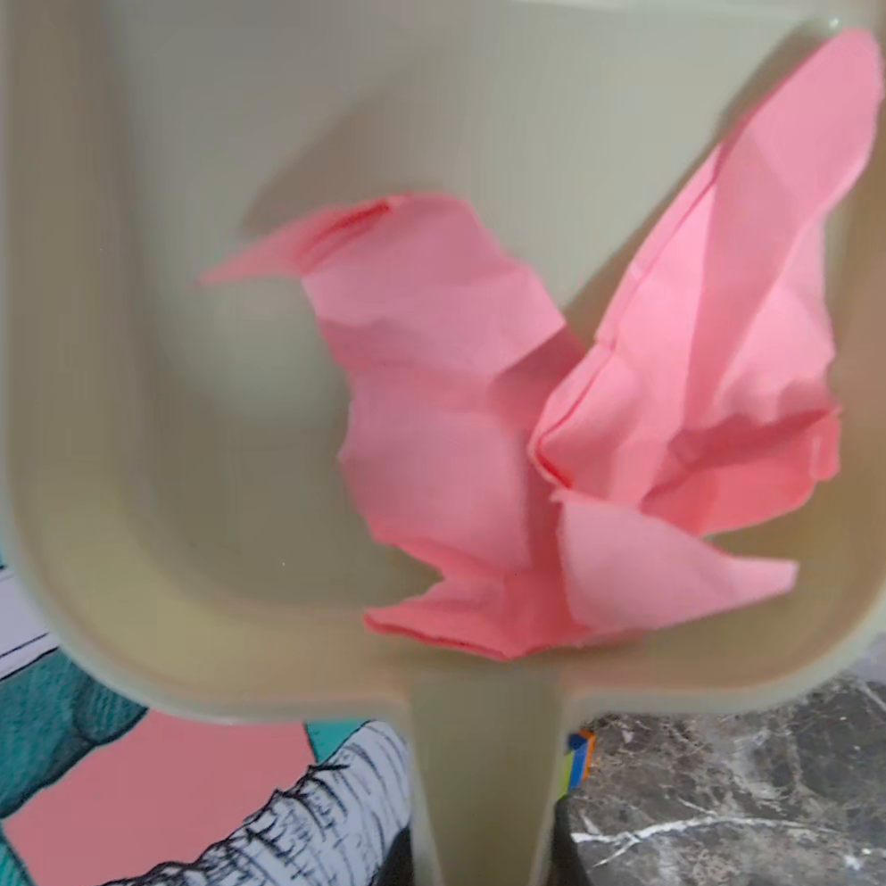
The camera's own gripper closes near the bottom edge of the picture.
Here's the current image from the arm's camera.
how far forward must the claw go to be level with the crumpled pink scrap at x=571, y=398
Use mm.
Approx. 30 millimetres.
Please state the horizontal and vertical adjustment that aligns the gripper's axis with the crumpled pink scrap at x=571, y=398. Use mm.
Right: 15 millimetres, up: 61 millimetres.
